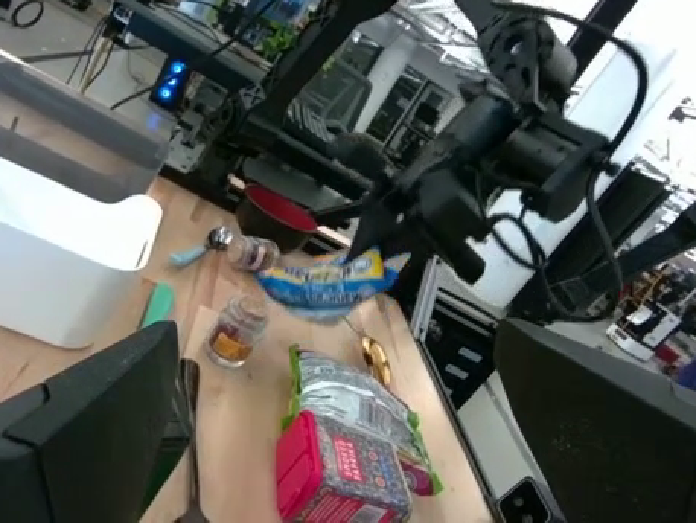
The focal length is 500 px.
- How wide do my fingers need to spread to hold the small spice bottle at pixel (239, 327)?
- about 3.8 centimeters
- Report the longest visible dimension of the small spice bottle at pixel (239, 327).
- about 6.7 centimeters
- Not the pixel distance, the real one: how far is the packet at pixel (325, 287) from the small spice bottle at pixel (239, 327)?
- about 9.0 centimeters
